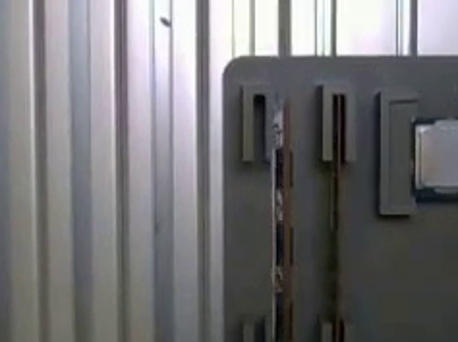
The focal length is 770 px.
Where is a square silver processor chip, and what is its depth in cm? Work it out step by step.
Location: (449, 147)
Edge pixels: (450, 120), (450, 198)
Span in the image = 198 - 120 = 78 px
Real span ≈ 3.6 cm
Depth = focal length × real span / span in the image = 770 × 3.6 / 78 = 35.5 cm
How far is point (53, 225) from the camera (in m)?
0.38
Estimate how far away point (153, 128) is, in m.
0.37
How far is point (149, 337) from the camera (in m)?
0.38
